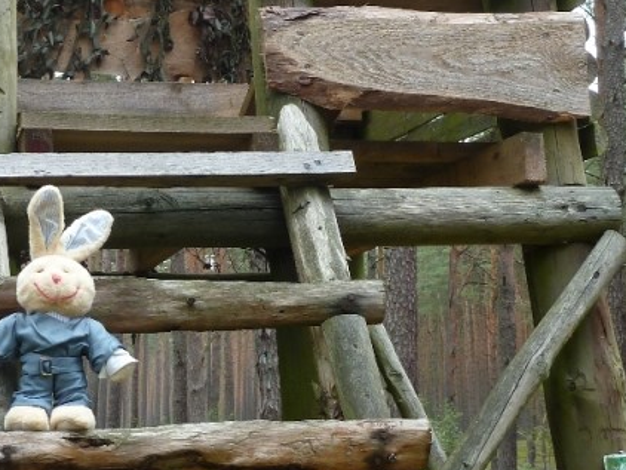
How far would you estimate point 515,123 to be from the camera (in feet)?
16.4

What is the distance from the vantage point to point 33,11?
17.8 feet

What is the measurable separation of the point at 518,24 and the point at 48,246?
8.51 feet

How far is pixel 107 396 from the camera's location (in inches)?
1028

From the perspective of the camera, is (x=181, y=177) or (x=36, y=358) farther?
(x=181, y=177)

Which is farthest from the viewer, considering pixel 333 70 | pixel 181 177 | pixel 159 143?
pixel 159 143

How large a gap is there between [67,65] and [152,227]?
1964 millimetres

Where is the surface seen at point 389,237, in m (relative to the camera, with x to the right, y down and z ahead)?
(0.31, 0.01, 4.49)

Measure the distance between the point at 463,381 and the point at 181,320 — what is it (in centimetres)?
3923

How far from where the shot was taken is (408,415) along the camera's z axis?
4.00m

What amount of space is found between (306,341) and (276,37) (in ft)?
4.61

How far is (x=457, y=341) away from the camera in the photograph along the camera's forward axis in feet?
116

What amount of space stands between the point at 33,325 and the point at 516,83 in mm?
2666

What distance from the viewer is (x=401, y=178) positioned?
591 centimetres

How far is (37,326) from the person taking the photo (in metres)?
2.76

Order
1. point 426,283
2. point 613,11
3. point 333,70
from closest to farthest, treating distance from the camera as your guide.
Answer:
point 333,70, point 613,11, point 426,283

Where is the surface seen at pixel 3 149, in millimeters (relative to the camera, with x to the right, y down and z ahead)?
(-1166, -325, 3903)

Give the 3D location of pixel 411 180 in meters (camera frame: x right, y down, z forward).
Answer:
(0.53, -0.30, 5.82)

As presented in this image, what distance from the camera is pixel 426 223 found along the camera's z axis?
4480mm

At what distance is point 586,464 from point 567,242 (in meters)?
0.98

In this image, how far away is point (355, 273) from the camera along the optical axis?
20.4ft

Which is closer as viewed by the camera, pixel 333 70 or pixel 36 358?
pixel 36 358
